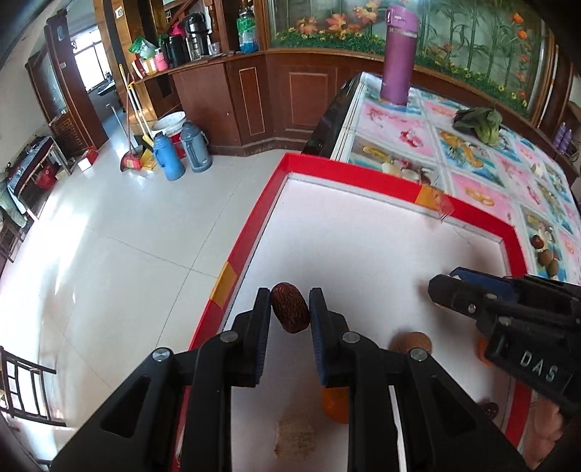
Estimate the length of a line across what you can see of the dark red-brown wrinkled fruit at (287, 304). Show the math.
Actual span ≈ 2.9 cm
Opposite edges: (277, 283), (301, 331)
Span in the image = sqrt((301 - 277)^2 + (331 - 283)^2) = 54 px
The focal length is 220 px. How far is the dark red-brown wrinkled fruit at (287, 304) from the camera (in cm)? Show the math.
Depth = focal length * actual span / span in the image = 220 * 2.9 / 54 = 11.8 cm
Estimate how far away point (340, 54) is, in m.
0.850
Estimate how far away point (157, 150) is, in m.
1.202
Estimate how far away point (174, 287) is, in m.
0.964
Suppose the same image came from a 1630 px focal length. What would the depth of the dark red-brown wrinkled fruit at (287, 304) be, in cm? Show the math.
Depth = focal length * actual span / span in the image = 1630 * 2.9 / 54 = 87.5 cm
